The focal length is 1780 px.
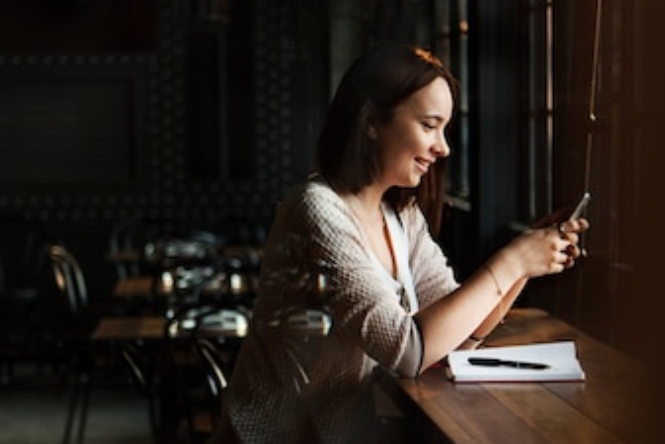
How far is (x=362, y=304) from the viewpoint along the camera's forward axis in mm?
2888

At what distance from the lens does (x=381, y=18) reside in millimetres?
7270

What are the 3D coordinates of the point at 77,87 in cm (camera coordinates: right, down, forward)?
(-165, -87, 1155)

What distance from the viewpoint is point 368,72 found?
2.49 meters

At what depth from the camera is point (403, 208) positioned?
253 centimetres

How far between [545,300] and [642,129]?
4.46ft

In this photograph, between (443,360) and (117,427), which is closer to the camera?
(443,360)

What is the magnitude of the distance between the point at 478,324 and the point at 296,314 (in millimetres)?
320

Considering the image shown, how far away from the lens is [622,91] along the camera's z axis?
891 millimetres

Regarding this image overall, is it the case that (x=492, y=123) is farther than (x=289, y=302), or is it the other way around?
(x=492, y=123)

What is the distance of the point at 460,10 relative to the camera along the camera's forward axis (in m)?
6.25

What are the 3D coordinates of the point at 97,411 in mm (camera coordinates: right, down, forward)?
(-1253, 1011, 9480)

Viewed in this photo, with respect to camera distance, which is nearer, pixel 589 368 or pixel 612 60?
pixel 612 60

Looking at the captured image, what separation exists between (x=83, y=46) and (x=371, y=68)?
30.5 feet

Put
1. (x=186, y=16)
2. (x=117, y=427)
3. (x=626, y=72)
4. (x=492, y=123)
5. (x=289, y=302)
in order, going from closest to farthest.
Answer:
(x=626, y=72) → (x=289, y=302) → (x=492, y=123) → (x=117, y=427) → (x=186, y=16)

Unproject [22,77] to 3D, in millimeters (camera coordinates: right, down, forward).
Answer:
(-2004, -932, 11486)

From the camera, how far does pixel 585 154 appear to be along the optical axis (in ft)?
4.20

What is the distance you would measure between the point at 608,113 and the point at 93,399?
29.7ft

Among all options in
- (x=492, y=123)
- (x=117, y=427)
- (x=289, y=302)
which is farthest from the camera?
(x=117, y=427)

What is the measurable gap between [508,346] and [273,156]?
872 cm

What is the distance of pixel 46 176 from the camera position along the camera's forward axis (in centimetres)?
1155

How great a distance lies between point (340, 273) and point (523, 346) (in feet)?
1.20

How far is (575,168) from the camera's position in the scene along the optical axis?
1.42 meters
